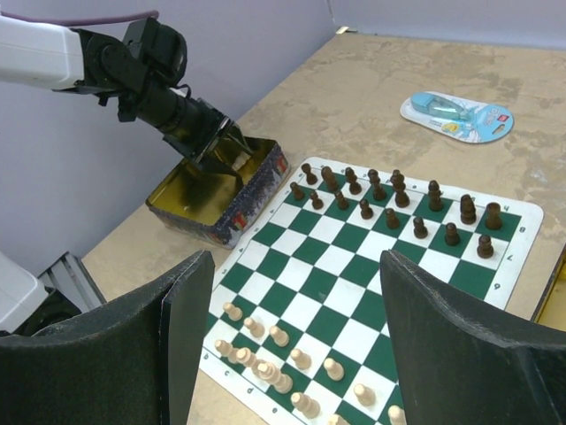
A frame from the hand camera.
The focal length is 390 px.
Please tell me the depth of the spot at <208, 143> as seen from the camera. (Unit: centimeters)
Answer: 55.5 centimeters
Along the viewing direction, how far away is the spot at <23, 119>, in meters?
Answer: 0.589 meters
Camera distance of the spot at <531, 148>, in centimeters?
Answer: 45.5 centimeters
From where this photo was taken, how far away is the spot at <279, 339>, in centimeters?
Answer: 41.5 centimeters
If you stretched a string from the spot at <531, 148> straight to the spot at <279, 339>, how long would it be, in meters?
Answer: 0.378 meters
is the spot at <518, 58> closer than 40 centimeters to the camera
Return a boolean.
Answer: false
